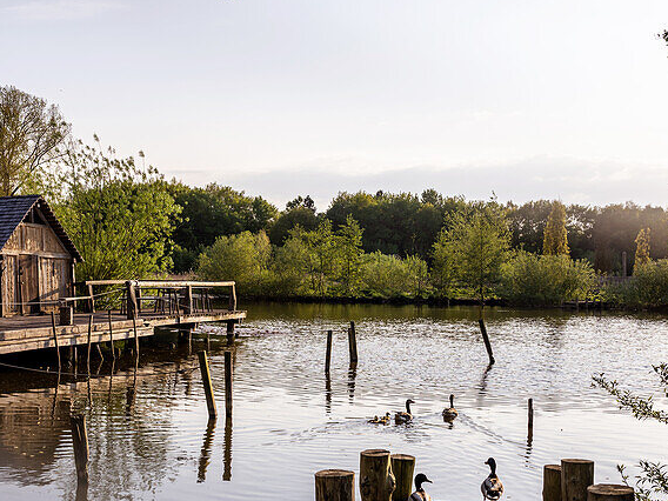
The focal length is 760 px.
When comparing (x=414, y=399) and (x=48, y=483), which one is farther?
(x=414, y=399)

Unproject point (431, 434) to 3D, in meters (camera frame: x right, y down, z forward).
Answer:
(2.36, 4.51, 18.37)

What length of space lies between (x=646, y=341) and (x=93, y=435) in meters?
30.8

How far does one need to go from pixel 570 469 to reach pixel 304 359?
80.9 ft

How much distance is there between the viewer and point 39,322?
27.9m

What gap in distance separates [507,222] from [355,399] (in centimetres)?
5441

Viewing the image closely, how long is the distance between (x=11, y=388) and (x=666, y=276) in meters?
52.9

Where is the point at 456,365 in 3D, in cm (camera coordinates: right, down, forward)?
(495, 468, 3080)

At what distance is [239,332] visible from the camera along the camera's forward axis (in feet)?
141

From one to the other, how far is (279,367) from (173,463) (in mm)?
14497

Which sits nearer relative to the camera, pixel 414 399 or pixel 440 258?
pixel 414 399

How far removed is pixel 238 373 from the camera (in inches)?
1110

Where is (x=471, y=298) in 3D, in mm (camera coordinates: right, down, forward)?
(12387, 4458, 69824)

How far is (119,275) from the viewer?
4072 cm

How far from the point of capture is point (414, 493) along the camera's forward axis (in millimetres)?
9605

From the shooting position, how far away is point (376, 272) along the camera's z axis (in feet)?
242

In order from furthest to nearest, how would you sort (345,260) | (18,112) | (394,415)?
(345,260), (18,112), (394,415)

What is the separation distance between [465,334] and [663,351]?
10.6 meters

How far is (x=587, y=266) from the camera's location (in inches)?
2662

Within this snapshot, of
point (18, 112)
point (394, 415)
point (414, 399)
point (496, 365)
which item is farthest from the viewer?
point (18, 112)

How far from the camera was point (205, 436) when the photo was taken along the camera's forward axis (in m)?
17.8

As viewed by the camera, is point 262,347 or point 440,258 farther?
point 440,258

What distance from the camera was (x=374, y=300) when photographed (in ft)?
229
